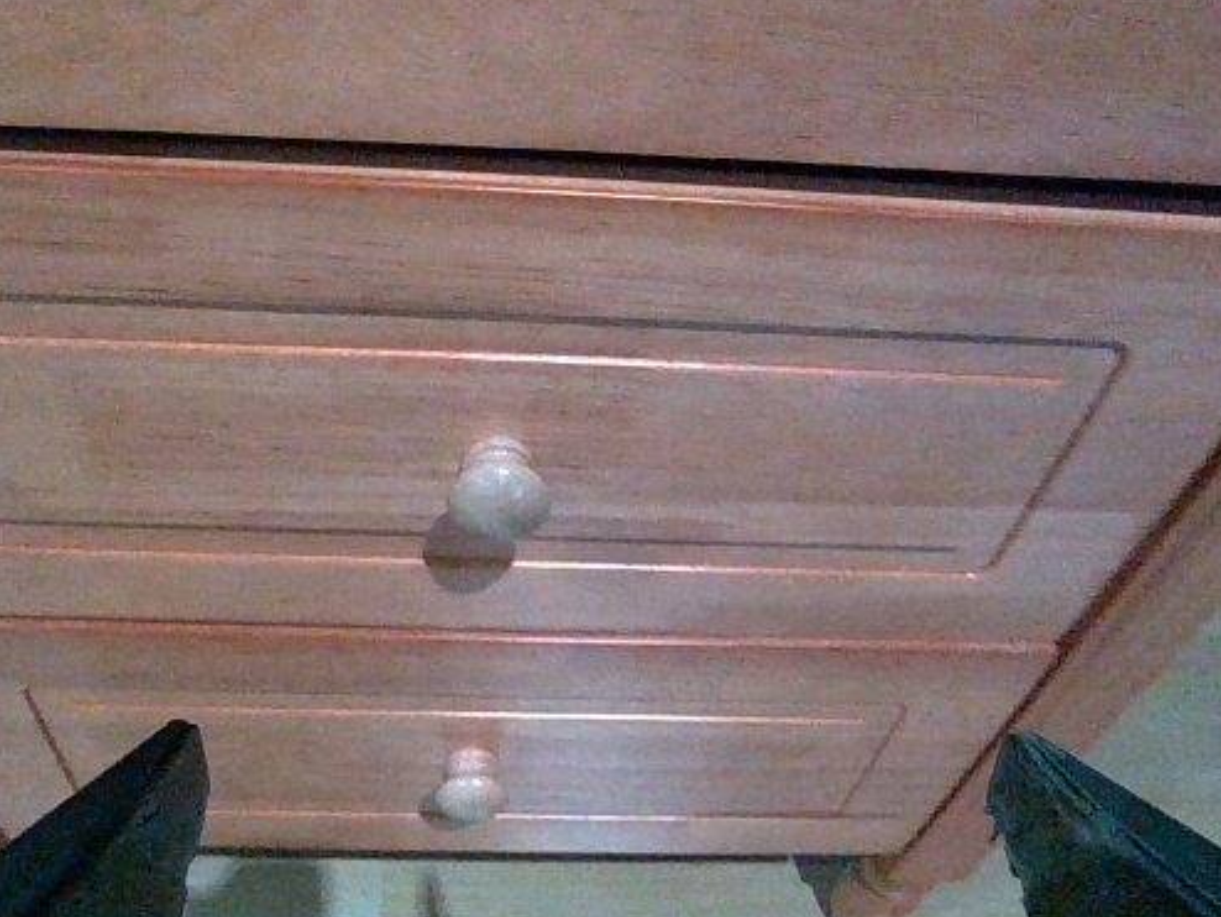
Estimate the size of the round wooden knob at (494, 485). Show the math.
Real span: about 2.4 cm
Endpoints: (460, 472), (550, 508)
Span in the image = sqrt((550 - 460)^2 + (508 - 472)^2) = 97 px
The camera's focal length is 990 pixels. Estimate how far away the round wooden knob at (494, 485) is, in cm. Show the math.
Depth = focal length * real span / span in the image = 990 * 2.4 / 97 = 24.5 cm
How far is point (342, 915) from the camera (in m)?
0.504
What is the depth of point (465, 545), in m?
0.271
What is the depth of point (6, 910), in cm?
7.1
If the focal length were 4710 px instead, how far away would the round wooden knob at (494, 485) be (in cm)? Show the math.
Depth = focal length * real span / span in the image = 4710 * 2.4 / 97 = 116.5 cm
